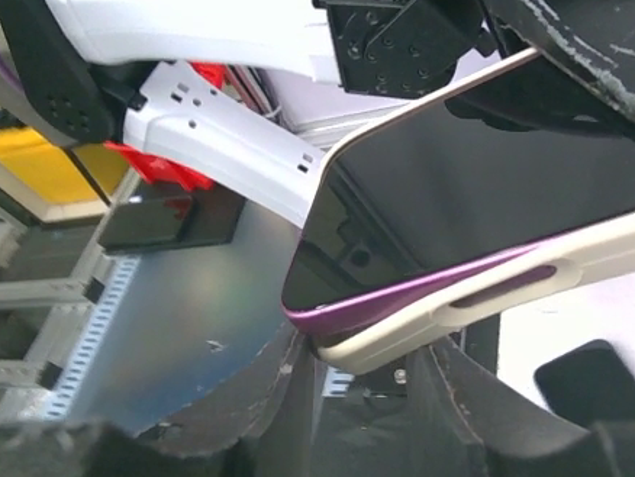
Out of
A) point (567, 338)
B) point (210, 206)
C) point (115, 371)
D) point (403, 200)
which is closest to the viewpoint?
point (403, 200)

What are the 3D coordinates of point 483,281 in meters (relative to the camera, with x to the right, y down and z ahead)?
(0.028, 0.007, 0.092)

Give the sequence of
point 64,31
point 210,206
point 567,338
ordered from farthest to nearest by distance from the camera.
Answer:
point 210,206 → point 567,338 → point 64,31

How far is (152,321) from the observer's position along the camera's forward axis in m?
0.710

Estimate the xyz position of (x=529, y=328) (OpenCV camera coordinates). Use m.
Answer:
(0.190, 0.080, 0.489)

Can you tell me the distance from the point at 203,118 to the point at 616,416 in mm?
378

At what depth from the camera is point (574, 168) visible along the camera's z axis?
0.096 meters

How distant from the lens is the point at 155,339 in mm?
688

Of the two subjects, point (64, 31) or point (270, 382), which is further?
point (64, 31)

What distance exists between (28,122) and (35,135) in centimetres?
200.7

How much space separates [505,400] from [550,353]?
42.5cm

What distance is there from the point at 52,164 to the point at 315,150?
6.959 feet

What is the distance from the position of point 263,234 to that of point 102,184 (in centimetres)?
173.8

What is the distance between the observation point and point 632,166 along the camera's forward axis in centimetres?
8.8

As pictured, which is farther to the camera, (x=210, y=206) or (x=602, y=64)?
(x=210, y=206)

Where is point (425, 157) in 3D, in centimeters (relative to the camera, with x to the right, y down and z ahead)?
(2.4, -1.8, 12.7)

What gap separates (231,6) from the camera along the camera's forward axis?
30.2cm

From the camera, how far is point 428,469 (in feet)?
0.284

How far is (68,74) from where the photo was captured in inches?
14.43

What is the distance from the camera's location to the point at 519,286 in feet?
0.303

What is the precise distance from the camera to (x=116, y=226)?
83.6cm

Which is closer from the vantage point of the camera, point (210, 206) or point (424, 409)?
point (424, 409)

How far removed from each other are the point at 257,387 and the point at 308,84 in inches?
28.74
